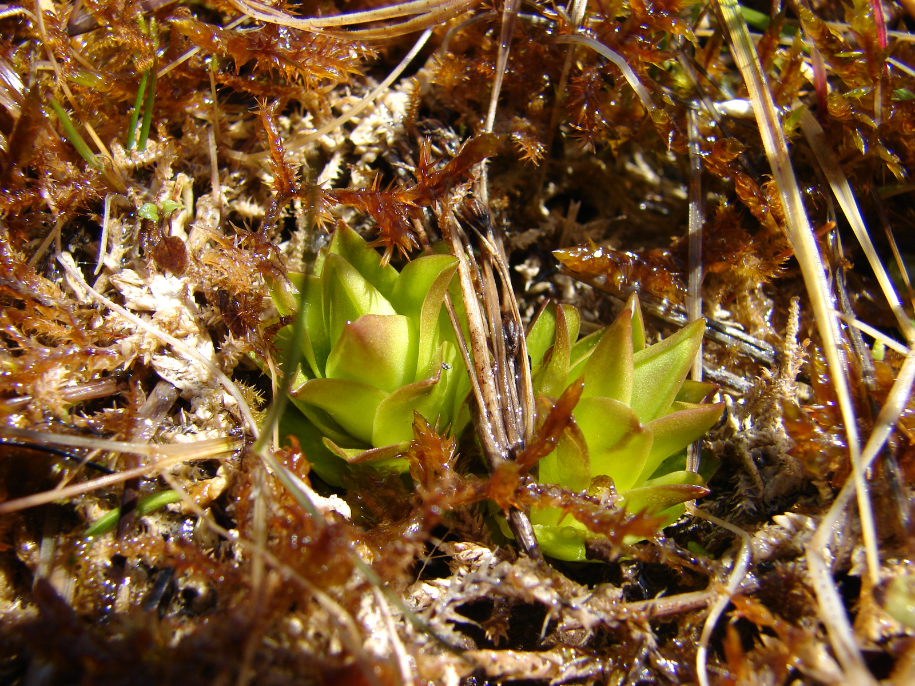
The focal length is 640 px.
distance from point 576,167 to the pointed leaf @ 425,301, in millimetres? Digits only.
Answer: 31
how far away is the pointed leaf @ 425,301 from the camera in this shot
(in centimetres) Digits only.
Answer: 5.2
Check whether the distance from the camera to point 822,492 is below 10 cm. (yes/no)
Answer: Yes
